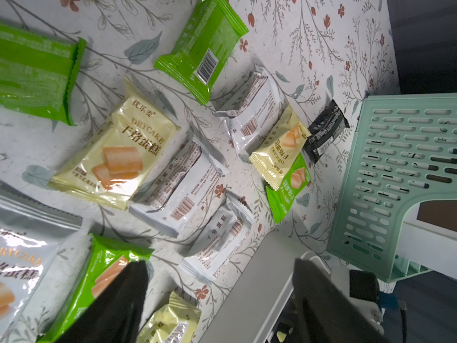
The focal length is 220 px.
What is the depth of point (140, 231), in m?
0.192
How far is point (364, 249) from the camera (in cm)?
34.0
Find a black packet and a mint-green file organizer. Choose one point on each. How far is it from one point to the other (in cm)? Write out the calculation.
Black packet: at (328, 126), depth ~ 30.2 cm
Mint-green file organizer: at (439, 146), depth ~ 30.1 cm
Gap in the image plane ~ 15.2 cm
Depth gap = 30.2 - 30.1 = 0.1 cm
Total distance = sqrt(gap in the image plane**2 + depth gap**2) = sqrt(15.2**2 + 0.1**2) = 15.2 cm
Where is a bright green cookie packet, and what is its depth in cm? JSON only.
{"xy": [112, 254], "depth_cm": 16.6}
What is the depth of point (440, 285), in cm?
64.5
